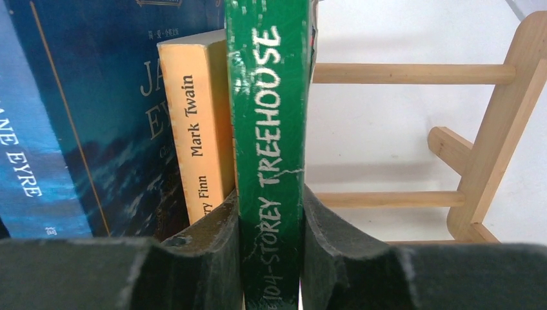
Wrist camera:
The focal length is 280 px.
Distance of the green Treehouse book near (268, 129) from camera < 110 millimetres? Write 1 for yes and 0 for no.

1

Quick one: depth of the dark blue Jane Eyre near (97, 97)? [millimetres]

The depth of the dark blue Jane Eyre near (97, 97) is 87 millimetres.

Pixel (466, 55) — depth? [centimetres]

In camera coordinates, pixel (466, 55) has a depth of 36.2 centimetres.

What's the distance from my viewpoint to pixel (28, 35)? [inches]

The distance from the camera to pixel (28, 35) is 2.5 inches.

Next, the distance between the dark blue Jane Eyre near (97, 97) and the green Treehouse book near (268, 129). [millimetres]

The direct distance between the dark blue Jane Eyre near (97, 97) and the green Treehouse book near (268, 129) works out to 55 millimetres.

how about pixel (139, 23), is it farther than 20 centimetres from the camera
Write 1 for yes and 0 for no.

0

